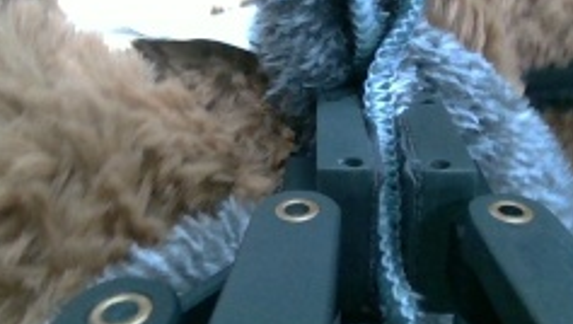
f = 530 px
Prompt: how far the spot at pixel (x=465, y=221) from the spot at pixel (x=27, y=274)
Measure in meters.
Response: 0.077

Prompt: The spot at pixel (x=460, y=97) is it farther from camera than the spot at pixel (x=264, y=240)? (yes/no)
Response: Yes.

Prompt: the depth at the spot at pixel (x=310, y=78)? Measure in meters.
Response: 0.117

Prompt: Find out if the spot at pixel (x=274, y=81) is farther than 0.17 m from the camera
(yes/no)
Response: No.

Prompt: Need to know if the spot at pixel (x=139, y=163) is further from the camera than the spot at pixel (x=465, y=221). (yes/no)
Response: Yes.

Prompt: Give me the range from the camera to the spot at pixel (x=27, y=274). Measure in meters.
Response: 0.100

Prompt: I want to know how far the spot at pixel (x=310, y=78) is from the spot at pixel (x=460, y=97). Measure in meters.
Response: 0.035

